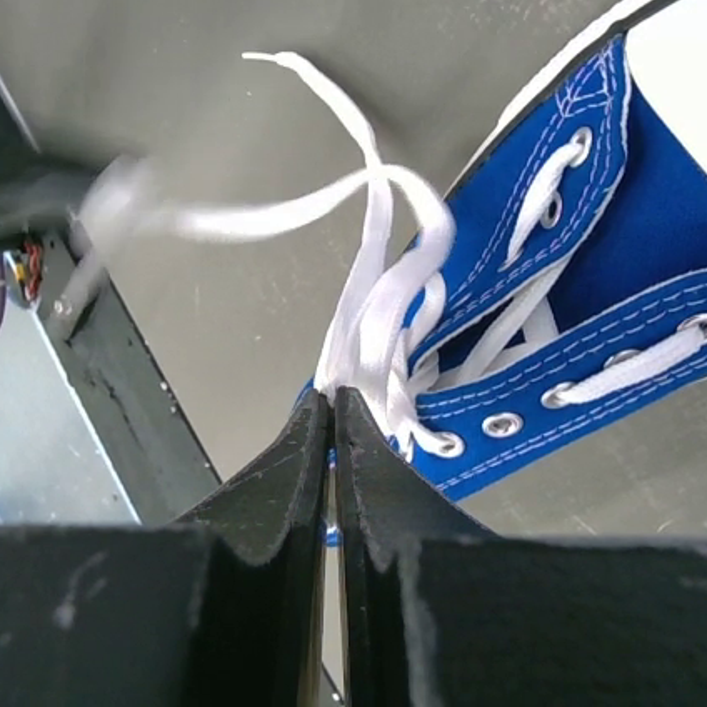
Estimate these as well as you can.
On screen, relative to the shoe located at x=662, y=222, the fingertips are lower.
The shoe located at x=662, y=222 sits 0.08 metres from the gripper's fingertips.
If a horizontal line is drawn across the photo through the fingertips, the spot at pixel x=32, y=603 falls below it.
